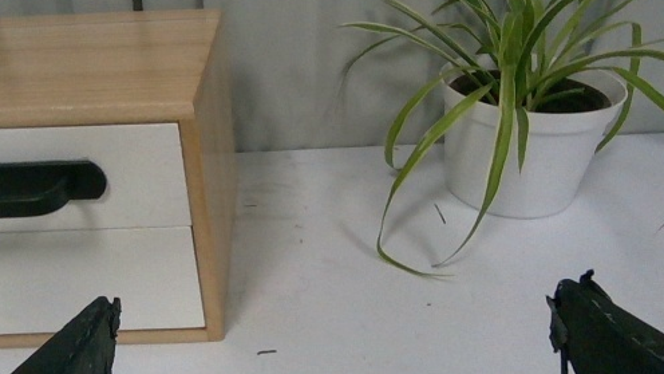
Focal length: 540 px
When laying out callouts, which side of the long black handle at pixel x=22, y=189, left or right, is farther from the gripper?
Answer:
Left.
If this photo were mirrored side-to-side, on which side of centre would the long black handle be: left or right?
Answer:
Right.
